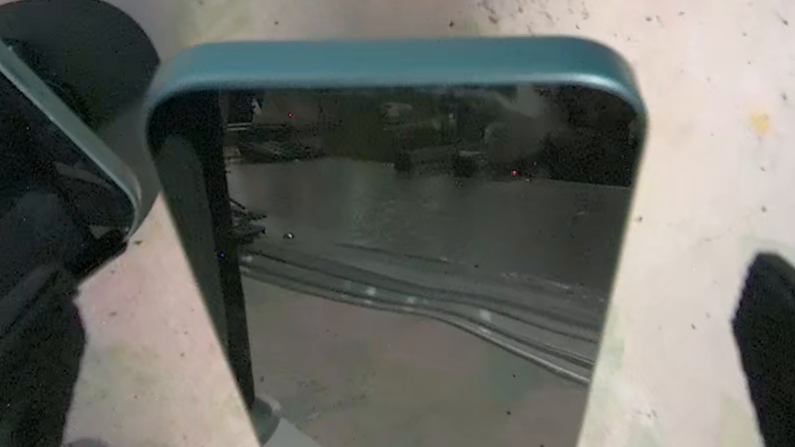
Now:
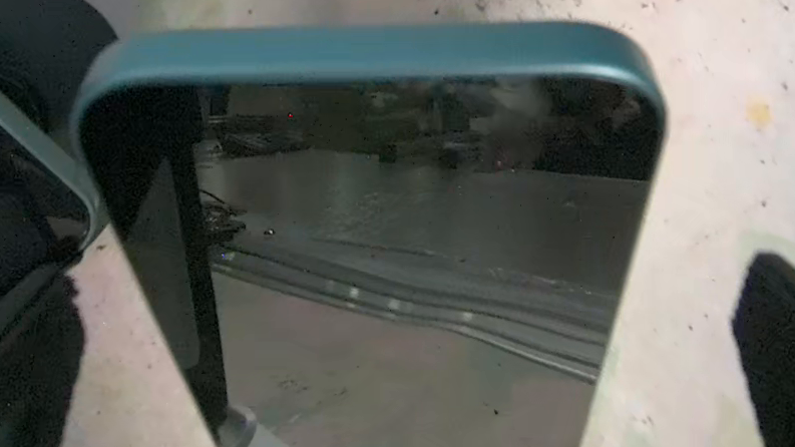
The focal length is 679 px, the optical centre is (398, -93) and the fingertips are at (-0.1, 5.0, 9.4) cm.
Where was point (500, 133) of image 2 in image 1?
[515, 143]
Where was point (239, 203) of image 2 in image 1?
[259, 208]
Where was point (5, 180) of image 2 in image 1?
[55, 177]
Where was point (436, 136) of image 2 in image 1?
[451, 145]
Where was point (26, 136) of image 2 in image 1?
[79, 136]
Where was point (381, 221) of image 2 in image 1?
[396, 227]
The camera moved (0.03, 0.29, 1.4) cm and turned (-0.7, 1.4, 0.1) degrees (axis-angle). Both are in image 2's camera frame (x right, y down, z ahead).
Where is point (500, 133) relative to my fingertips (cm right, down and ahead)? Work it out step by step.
Same point in image 1: (515, 143)
Lens distortion: small
With the camera's turn undone = (515, 143) rotated by (0.7, -1.4, -0.1) degrees = (498, 133)
Disparity in x = 498 − 500 = -2 px, too small to triangulate
Depth by eye ≈ 7.9 cm
Right of the camera ≈ 1.2 cm
Down from the camera ≈ 2.4 cm
Offset = (right, down, depth) − fingertips = (1.2, 2.4, 7.9) − (-0.1, 5.0, 9.4) = (1.3, -2.6, -1.5) cm
Between the fingers? no
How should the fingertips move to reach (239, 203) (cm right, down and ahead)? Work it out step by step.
Same point in image 1: (259, 208)
Lens distortion: small
With the camera's turn undone = (259, 208) rotated by (0.7, -1.4, -0.1) degrees = (243, 200)
Disparity in x = 243 − 239 = 4 px, too small to triangulate
Depth by eye ≈ 9.4 cm
Right of the camera ≈ -2.2 cm
Down from the camera ≈ 3.8 cm
Offset = (right, down, depth) − fingertips = (-2.2, 3.8, 9.4) − (-0.1, 5.0, 9.4) = (-2.1, -1.2, 0.0) cm
Between the fingers? maybe
